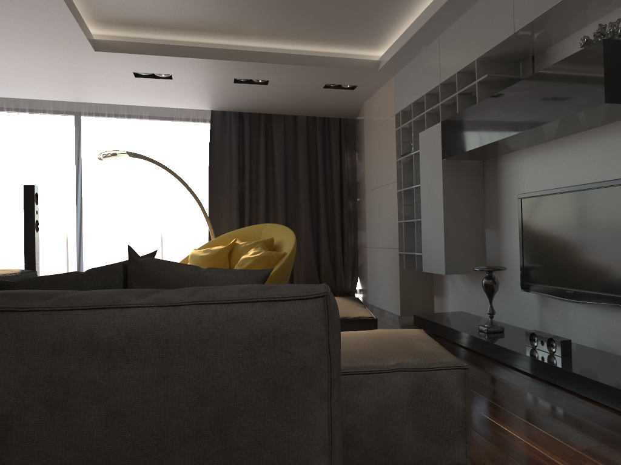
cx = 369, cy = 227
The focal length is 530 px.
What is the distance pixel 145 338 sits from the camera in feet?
4.62

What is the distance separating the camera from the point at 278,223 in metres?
7.25

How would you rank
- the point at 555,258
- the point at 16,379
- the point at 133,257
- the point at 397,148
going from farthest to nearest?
the point at 397,148 > the point at 555,258 > the point at 133,257 > the point at 16,379

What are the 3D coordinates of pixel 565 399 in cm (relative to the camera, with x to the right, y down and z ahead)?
(97, 85, 263)

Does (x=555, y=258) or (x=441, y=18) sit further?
(x=441, y=18)

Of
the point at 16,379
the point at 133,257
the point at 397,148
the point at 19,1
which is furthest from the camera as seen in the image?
the point at 397,148

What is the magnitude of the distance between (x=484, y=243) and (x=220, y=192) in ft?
12.7

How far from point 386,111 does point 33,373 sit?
16.0 ft

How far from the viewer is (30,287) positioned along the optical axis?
1667mm

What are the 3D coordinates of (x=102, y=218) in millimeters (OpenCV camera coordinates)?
(-3366, -113, 6741)

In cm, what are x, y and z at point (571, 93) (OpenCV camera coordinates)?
(108, -72, 285)

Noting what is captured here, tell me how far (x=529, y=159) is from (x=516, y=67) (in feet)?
2.27

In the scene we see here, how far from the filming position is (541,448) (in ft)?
6.70

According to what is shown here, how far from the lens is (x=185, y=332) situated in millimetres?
1420

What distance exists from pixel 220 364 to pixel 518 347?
2.39 metres

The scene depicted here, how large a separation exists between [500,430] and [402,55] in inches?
143

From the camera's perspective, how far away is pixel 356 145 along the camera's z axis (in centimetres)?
757

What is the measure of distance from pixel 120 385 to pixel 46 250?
6.14 metres

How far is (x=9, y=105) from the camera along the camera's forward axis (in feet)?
21.2

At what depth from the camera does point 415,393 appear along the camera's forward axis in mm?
1794

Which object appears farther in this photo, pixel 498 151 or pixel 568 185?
pixel 498 151

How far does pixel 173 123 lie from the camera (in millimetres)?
7141

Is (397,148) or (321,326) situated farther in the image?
(397,148)
